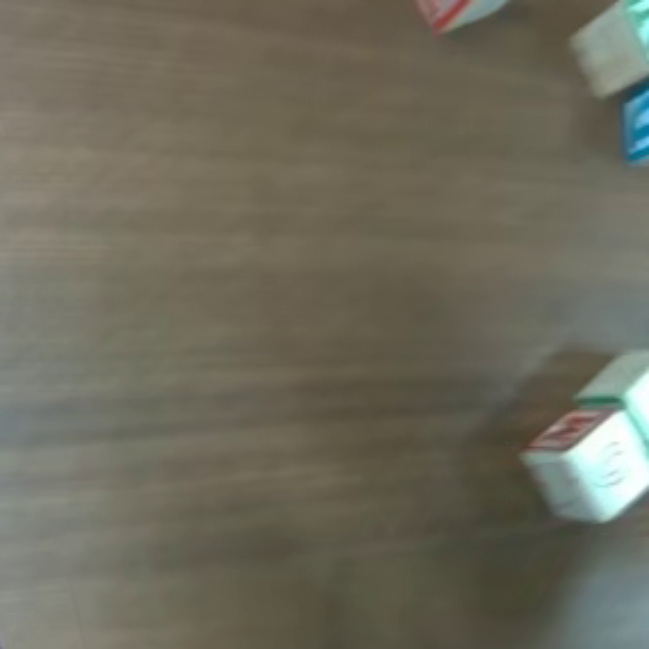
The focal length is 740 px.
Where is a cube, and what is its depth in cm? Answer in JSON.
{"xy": [590, 463], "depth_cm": 25.9}
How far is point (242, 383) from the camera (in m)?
0.247
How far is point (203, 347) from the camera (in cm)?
24.3
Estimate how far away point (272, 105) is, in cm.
25.8
